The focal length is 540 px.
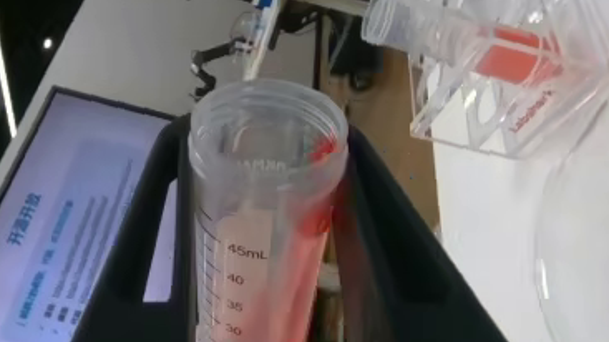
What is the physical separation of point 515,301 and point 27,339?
107.75 inches

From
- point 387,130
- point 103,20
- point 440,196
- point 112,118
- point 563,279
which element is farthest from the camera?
point 103,20

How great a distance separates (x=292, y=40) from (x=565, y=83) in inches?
170.88

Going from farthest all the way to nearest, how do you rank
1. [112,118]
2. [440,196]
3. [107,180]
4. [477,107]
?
[112,118] → [107,180] → [440,196] → [477,107]

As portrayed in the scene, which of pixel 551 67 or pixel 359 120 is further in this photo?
pixel 359 120

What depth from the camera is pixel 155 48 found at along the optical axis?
3943mm

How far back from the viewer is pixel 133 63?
3.82m

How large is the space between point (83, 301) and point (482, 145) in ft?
9.01

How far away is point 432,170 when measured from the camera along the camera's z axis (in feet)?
7.17

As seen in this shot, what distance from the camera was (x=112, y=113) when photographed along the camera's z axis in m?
3.36

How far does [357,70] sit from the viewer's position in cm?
322.5

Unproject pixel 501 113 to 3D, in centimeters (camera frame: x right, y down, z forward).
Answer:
(11.2, -3.4, 33.3)

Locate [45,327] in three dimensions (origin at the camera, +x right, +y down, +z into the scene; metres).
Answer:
(-1.305, 0.799, 2.552)

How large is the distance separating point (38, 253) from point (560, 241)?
2911 mm

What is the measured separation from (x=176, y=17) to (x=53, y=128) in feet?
4.97

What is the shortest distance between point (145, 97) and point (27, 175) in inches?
41.62

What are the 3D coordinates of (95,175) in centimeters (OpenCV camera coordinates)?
(-126.3, 2.7, 309.4)

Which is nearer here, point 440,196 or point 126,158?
point 440,196

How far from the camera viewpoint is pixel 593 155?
11.92 inches

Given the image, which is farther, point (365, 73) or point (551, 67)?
point (365, 73)

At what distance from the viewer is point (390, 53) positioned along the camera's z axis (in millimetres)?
2981

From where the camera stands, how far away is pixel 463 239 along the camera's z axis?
40.5cm

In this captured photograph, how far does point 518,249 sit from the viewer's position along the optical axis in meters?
0.34
